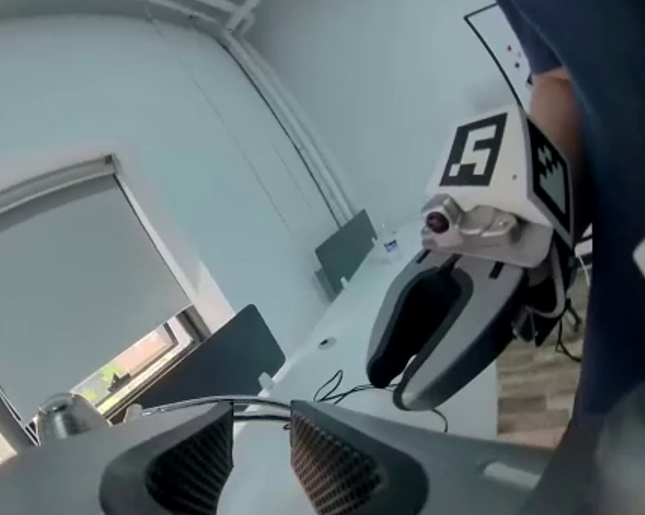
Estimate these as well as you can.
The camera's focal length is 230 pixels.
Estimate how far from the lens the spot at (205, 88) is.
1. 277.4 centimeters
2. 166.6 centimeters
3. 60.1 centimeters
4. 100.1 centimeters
4
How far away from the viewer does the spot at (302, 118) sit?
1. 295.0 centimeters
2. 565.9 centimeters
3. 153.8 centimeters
3
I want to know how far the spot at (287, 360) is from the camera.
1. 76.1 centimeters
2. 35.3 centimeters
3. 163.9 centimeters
1
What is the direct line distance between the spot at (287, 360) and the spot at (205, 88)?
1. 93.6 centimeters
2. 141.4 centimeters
2
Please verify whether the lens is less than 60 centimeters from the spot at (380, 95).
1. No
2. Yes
1
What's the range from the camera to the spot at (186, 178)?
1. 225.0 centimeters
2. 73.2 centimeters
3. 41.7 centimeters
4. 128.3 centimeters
2
